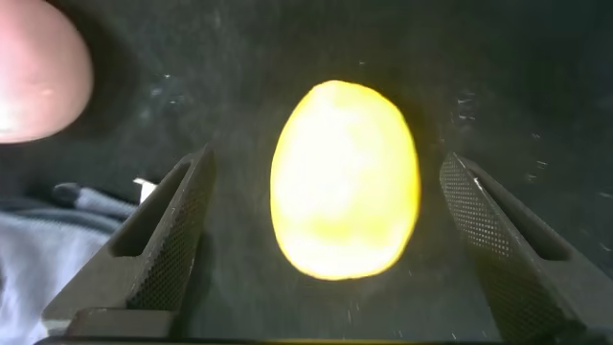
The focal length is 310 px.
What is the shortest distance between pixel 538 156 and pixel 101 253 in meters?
0.182

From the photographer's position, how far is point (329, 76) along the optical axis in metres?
0.140

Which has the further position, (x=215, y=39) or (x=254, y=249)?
(x=254, y=249)

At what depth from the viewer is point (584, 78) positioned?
5.33 inches

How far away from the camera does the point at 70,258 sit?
164mm

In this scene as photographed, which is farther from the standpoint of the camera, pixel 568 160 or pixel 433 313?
pixel 433 313

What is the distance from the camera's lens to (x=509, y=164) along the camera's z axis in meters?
0.151

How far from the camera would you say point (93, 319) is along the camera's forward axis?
62mm

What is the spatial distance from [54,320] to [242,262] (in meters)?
0.119

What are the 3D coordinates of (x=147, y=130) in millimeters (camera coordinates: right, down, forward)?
(-77, -22, 153)

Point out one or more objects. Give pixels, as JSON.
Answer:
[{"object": "lemon", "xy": [346, 182]}]

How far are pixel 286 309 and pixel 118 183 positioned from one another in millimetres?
120

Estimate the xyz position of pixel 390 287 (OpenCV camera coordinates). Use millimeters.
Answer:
(50, 65, 180)

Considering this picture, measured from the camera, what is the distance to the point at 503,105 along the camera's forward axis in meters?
0.141

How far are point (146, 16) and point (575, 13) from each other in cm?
18.1

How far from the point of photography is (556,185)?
0.153 m

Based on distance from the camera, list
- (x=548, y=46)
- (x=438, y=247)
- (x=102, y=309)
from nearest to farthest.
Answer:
(x=102, y=309), (x=548, y=46), (x=438, y=247)

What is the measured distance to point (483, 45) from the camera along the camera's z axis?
0.133 metres
